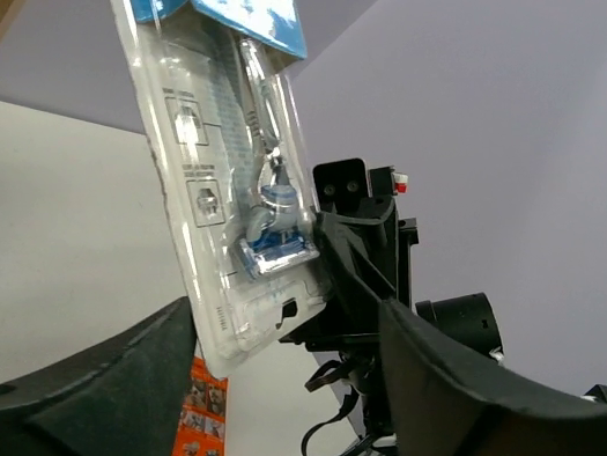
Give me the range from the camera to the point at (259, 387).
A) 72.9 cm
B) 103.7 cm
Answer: A) 72.9 cm
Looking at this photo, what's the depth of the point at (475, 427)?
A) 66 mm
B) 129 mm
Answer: A) 66 mm
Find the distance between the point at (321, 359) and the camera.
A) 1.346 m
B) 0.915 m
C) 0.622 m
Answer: B) 0.915 m
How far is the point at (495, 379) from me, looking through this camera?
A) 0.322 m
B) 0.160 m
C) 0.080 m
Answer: C) 0.080 m
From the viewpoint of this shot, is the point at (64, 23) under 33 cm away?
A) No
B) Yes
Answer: A) No
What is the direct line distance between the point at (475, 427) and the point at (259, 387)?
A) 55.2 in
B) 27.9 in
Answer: B) 27.9 in
